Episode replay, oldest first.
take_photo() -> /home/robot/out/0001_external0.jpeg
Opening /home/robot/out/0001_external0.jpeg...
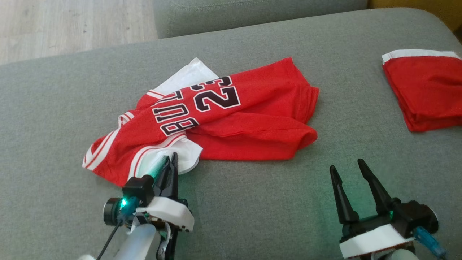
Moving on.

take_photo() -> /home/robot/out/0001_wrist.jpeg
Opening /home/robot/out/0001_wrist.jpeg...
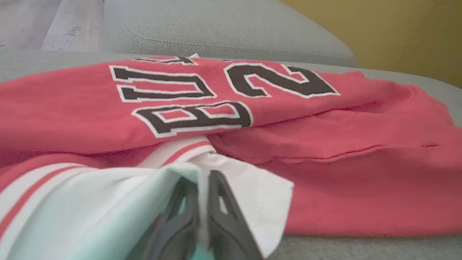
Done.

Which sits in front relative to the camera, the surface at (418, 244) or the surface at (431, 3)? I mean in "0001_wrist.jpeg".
surface at (418, 244)
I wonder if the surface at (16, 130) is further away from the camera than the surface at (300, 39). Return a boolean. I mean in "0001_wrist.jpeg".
False
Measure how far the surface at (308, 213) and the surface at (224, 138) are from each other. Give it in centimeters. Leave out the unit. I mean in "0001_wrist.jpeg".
6.3
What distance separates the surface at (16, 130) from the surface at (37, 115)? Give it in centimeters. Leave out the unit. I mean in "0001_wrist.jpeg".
1.2
